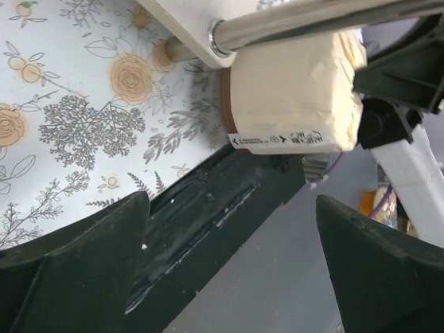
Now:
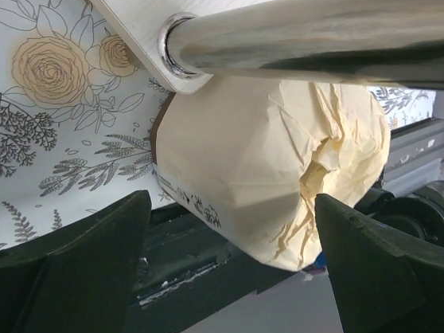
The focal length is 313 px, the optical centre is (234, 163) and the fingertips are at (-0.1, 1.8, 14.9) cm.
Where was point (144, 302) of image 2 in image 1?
[219, 224]
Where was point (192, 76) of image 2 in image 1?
[228, 55]
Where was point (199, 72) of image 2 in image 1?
[230, 51]
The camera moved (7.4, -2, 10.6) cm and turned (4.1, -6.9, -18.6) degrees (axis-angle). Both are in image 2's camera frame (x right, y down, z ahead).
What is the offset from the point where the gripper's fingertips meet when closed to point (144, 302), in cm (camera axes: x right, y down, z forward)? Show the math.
Match in image 1: (219, 224)
Lens distortion: small
Without the rotation = (219, 224) rotated by (-4.1, 6.9, 18.6) degrees = (234, 245)
Shift in x = 234 − 144 = 90 px
Pixels from centre = 234 − 234 = 0 px
Depth = (focal length × move right − pixels from centre × move ahead) ÷ shift = (313 × 7.4 − 0 × 10.6) ÷ 90 = (2316.2 − 0) ÷ 90 = 2316.2 ÷ 90 = 25.7 cm
Right of the camera ≈ -7.5 cm
Down from the camera ≈ 11.6 cm
Offset = (right, down, depth) − fingertips = (-7.5, 11.6, 25.7) − (-0.1, 1.8, 14.9) = (-7.4, 9.8, 10.8) cm
Between the fingers? no
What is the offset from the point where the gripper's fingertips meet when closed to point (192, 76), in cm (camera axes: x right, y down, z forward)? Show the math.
Match in image 1: (228, 55)
Lens distortion: small
Without the rotation = (228, 55) rotated by (-4.1, 6.9, 18.6) degrees = (296, 88)
Shift in x = 296 − 192 = 104 px
Pixels from centre = 296 − 234 = 62 px
Depth = (focal length × move right − pixels from centre × move ahead) ÷ shift = (313 × 7.4 − 62 × 10.6) ÷ 104 = (2316.2 − 657.2) ÷ 104 = 1659 ÷ 104 = 16.0 cm
Right of the camera = (x − centre x) × depth ÷ focal length = (192 − 234) × 16.0 ÷ 313 = -2.1 cm
Down from the camera = (y − centre y) × depth ÷ focal length = (76 − 163) × 16.0 ÷ 313 = -4.4 cm
Offset = (right, down, depth) − fingertips = (-2.1, -4.4, 16.0) − (-0.1, 1.8, 14.9) = (-2.0, -6.2, 1.1) cm
Between the fingers? no
